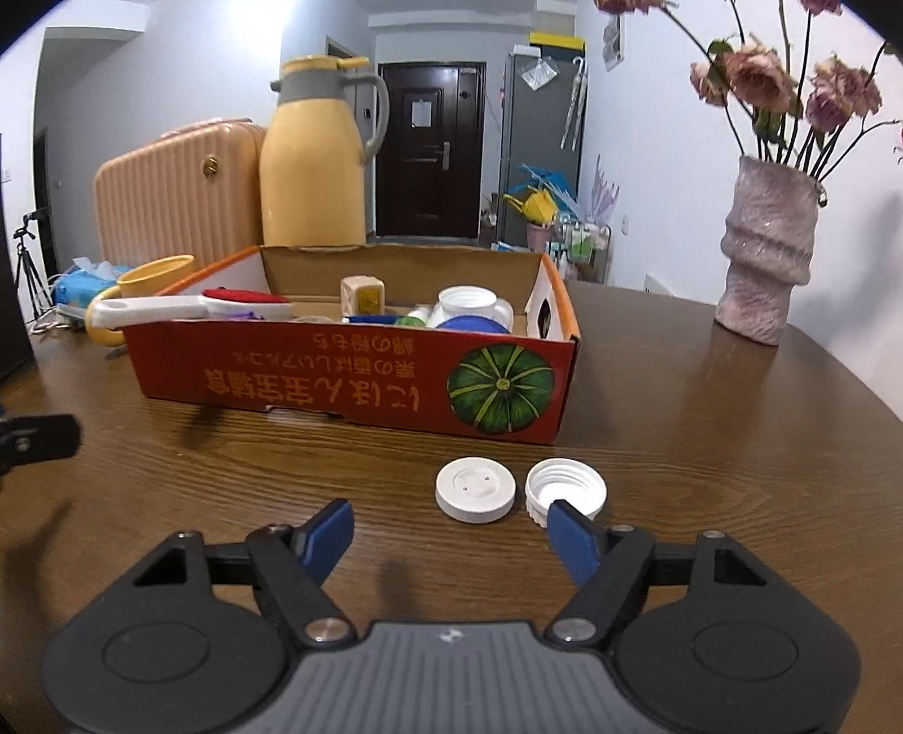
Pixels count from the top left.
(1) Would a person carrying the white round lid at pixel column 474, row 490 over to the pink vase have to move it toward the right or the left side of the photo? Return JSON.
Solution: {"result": "right"}
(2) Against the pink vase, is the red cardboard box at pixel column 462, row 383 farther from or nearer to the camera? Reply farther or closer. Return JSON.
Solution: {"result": "closer"}
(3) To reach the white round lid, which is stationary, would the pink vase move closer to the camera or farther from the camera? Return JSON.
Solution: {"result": "closer"}
